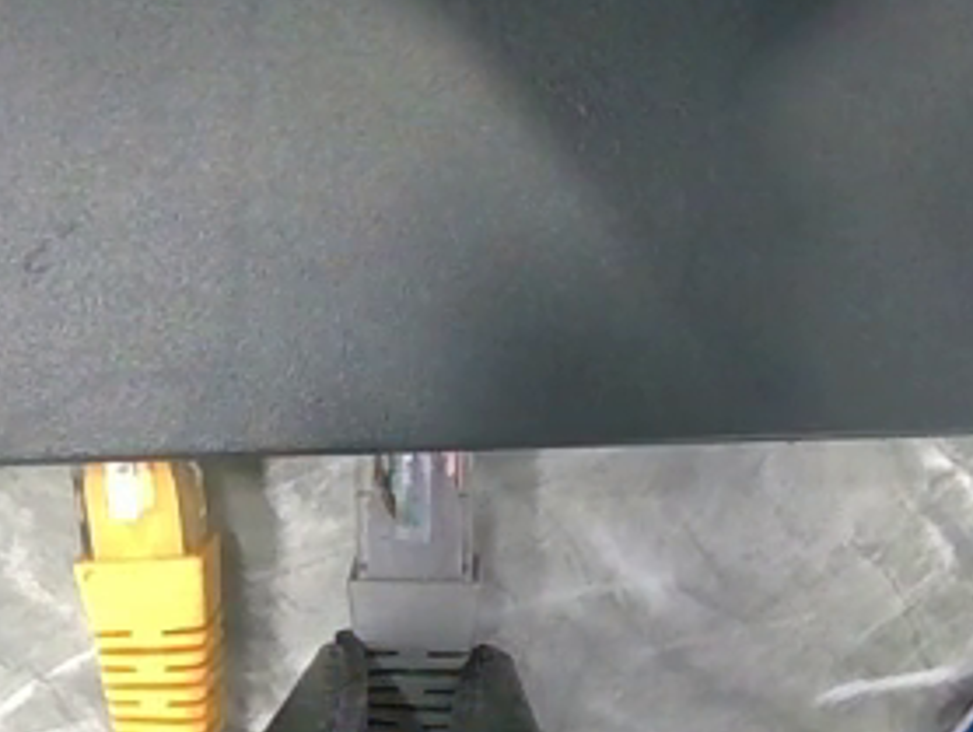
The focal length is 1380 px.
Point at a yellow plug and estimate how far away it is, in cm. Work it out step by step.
Position in the image: (152, 551)
Edges: (98, 643), (220, 640)
Size in pixels = sqrt((220 - 98)^2 + (643 - 640)^2) = 122 px
Real size ≈ 1.2 cm
Distance from the camera = focal length * real size / size in pixels = 1380 * 1.2 / 122 = 13.6 cm
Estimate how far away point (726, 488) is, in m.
0.151
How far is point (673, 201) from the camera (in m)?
0.119
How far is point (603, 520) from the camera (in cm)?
15.2
